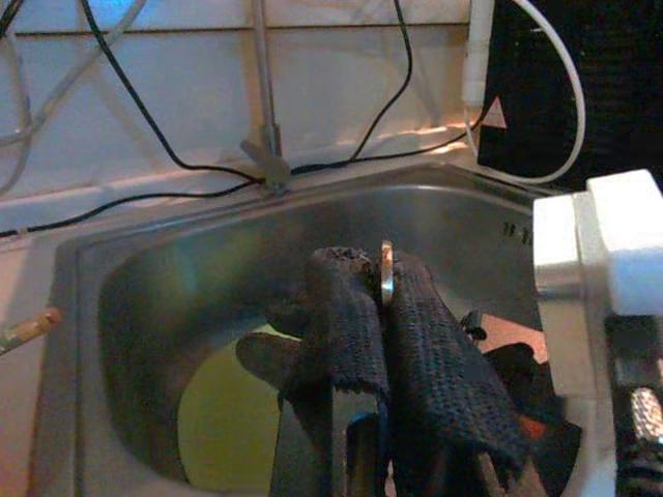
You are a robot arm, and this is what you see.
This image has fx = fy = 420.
Is it the case that pixel column 408, row 223 lies farther from the camera than pixel column 170, row 308?
Yes.
Along the viewing direction, how far away is pixel column 90, row 323? Reply in plain English.
The distance between the camera and pixel column 90, row 323 comes out to 317 mm.
What's the distance from my viewpoint to pixel column 530, row 179? Reply in plain English.
Pixel column 530, row 179 is at a depth of 556 mm.
Can you tell how far pixel column 544, row 59 is from the camera? Reply in plain English.
The estimated depth of pixel column 544, row 59 from the camera is 506 mm.
Report the depth value at pixel column 357, row 341. Reply in plain English.
The estimated depth of pixel column 357, row 341 from the camera is 65 mm.
Tell me the distance from the camera to pixel column 267, row 18. Reply in plain English.
Along the camera's viewing axis, pixel column 267, row 18 is 507 mm out.
I'd like to know the distance between pixel column 90, row 323 and pixel column 170, row 308. Reply in plain English.
In the real scene, pixel column 90, row 323 and pixel column 170, row 308 are separated by 149 mm, point to point.
